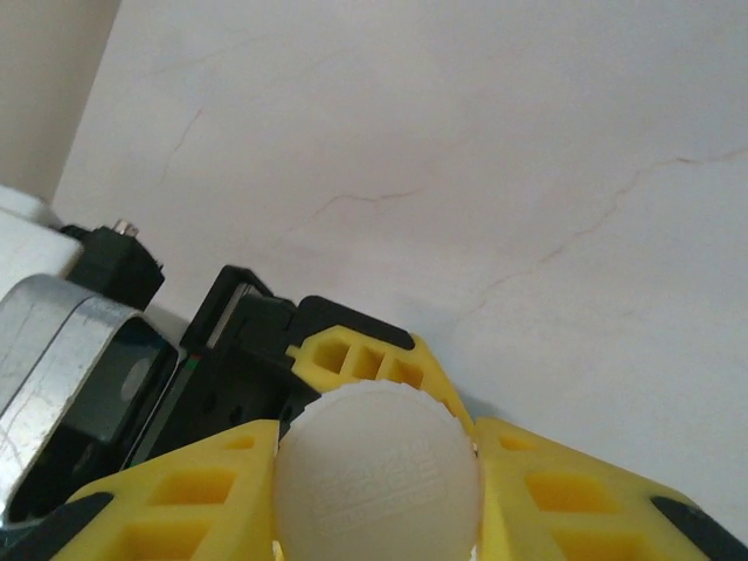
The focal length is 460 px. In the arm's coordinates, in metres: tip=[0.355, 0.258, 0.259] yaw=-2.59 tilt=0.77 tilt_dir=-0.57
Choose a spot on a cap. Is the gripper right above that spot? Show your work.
Cap: at (380, 479)
Going straight down, the gripper lands at: (378, 444)
Error right in the image ~ 0.006 m
Error up in the image ~ -0.004 m
Image right, in the arm's axes = (cos(yaw), sin(yaw)) = (cos(-2.59), sin(-2.59)) = (-0.852, -0.524)
Image up, in the arm's axes = (-sin(yaw), cos(yaw)) = (0.524, -0.852)
Move = error right * image right + error up * image up = 0.006 * (-0.852, -0.524) + (-0.004) * (0.524, -0.852) = (-0.007, 0.000) m
New position = tip + move = (0.355, 0.258) + (-0.007, 0.000) = (0.348, 0.258) m
Length of the move = sqrt((-0.007)**2 + 0.000**2) = 0.007 m
Lined up (within 0.02 m)? 0.007 < 0.02, so yes
